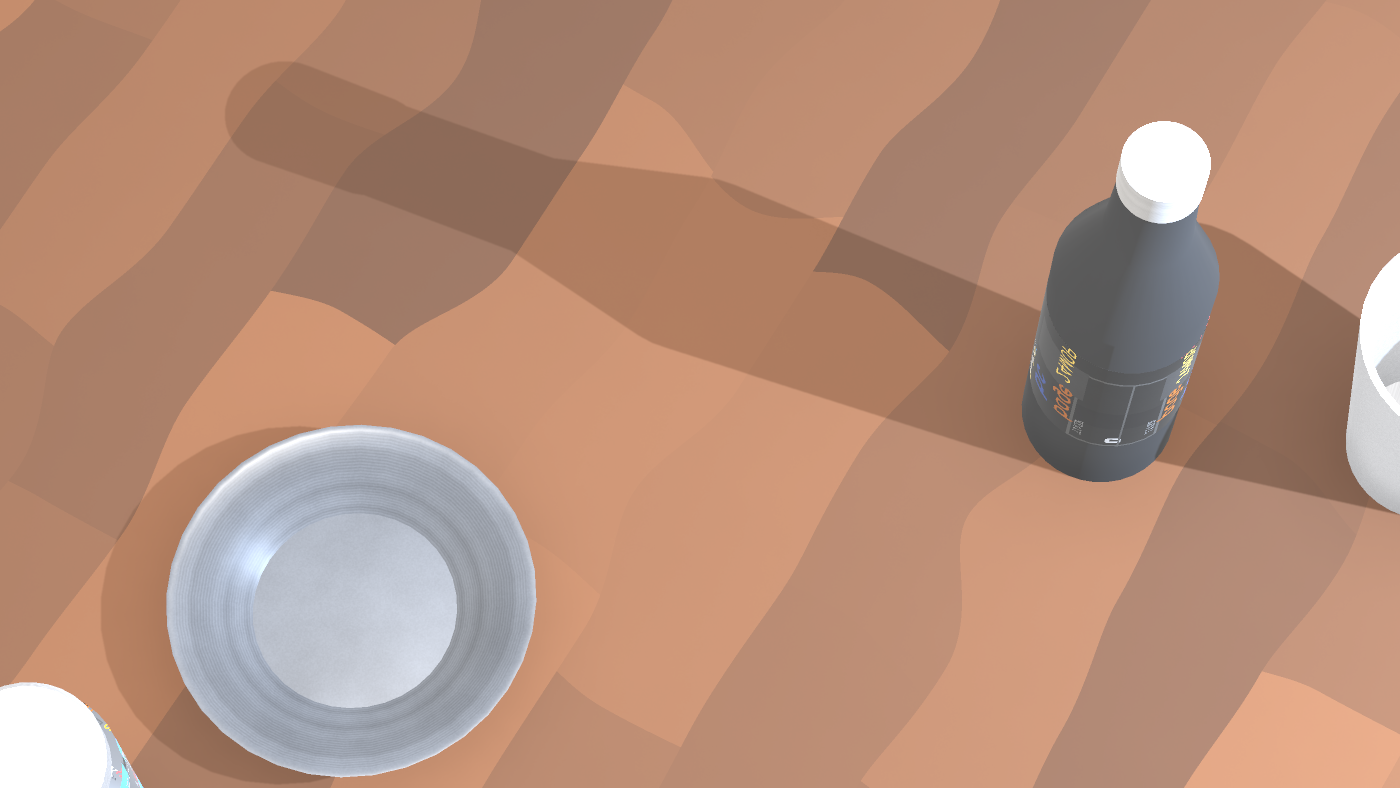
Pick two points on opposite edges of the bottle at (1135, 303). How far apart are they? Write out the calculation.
True span ≈ 5.9 cm
Opposite edges: (1049, 275), (1206, 326)
Apparent span = √((1206 − 1049)² + (326 − 275)²) = 165 px
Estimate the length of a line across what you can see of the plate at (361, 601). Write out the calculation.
True span ≈ 14.0 cm
Opposite edges: (167, 601), (535, 601)
Apparent span = 535 − 167 = 368 px
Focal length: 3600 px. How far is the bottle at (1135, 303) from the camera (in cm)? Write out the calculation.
Depth = focal length × true span ÷ apparent span = 3600 × 5.9 ÷ 165 = 128.7 cm
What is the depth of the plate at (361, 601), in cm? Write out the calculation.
Depth = focal length × true span ÷ apparent span = 3600 × 14.0 ÷ 368 = 137.0 cm
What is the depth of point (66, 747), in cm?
122.4
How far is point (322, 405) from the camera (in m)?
1.42
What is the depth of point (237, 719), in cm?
135.7
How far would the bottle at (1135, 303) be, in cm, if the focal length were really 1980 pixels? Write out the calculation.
Depth = focal length × true span ÷ apparent span = 1980 × 5.9 ÷ 165 = 70.8 cm
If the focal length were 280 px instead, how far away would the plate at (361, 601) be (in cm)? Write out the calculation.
Depth = focal length × true span ÷ apparent span = 280 × 14.0 ÷ 368 = 10.7 cm
